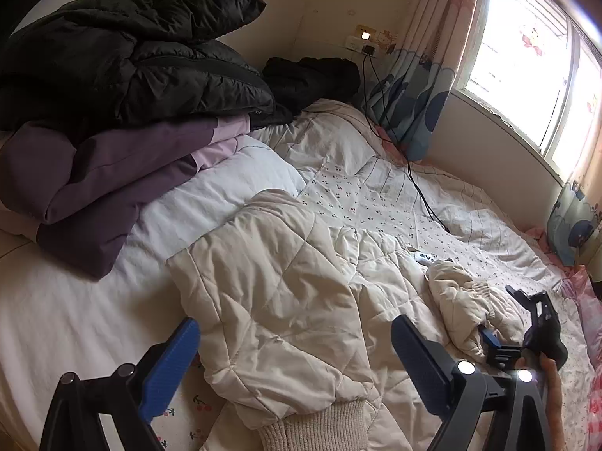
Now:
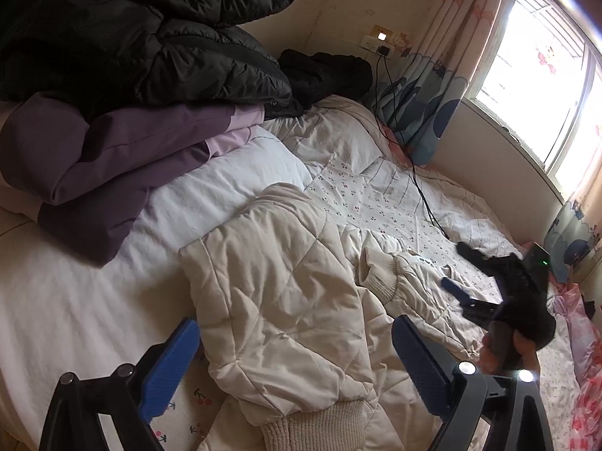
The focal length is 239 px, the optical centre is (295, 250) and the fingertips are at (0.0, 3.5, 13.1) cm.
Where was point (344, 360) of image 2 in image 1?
[341, 360]
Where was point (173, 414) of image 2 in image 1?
[173, 421]
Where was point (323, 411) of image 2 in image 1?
[319, 412]
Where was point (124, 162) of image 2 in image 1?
[109, 181]
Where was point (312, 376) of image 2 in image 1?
[307, 378]
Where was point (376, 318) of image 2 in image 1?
[375, 317]
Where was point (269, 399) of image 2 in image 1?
[263, 402]
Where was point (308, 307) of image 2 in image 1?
[300, 309]
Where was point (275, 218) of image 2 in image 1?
[261, 223]
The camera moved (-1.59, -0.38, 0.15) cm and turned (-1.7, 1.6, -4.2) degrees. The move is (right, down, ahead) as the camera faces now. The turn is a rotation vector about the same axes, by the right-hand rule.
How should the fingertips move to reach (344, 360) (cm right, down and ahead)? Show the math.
Same point in image 1: (341, 360)
Lens distortion: too large to triangulate
Depth by eye ≈ 19.4 cm
Right of the camera ≈ 4.4 cm
Down from the camera ≈ 9.7 cm
Offset = (right, down, depth) - fingertips = (4.4, 9.7, 19.4) - (0.0, 3.5, 13.1) = (4.4, 6.2, 6.3) cm
Would the fingertips close on that exact spot? no
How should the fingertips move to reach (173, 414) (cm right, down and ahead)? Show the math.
Same point in image 1: (173, 421)
Lens distortion: too large to triangulate
Depth by eye ≈ 12.4 cm
Right of the camera ≈ -8.7 cm
Down from the camera ≈ 11.7 cm
Offset = (right, down, depth) - fingertips = (-8.7, 11.7, 12.4) - (0.0, 3.5, 13.1) = (-8.7, 8.2, -0.7) cm
Would the fingertips close on that exact spot? no
